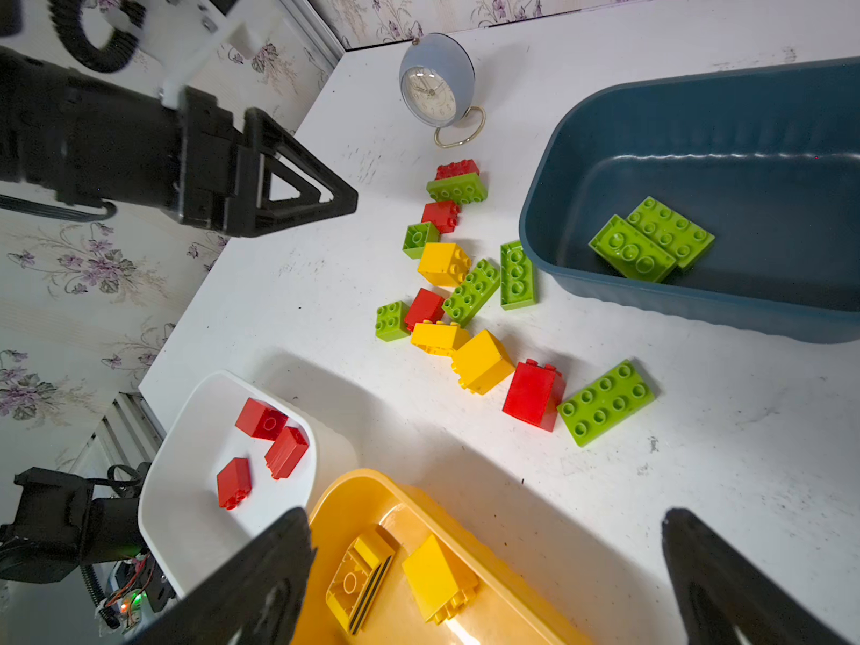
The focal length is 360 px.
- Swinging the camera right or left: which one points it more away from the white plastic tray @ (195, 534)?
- Right
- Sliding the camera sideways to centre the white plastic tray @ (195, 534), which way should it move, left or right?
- Left
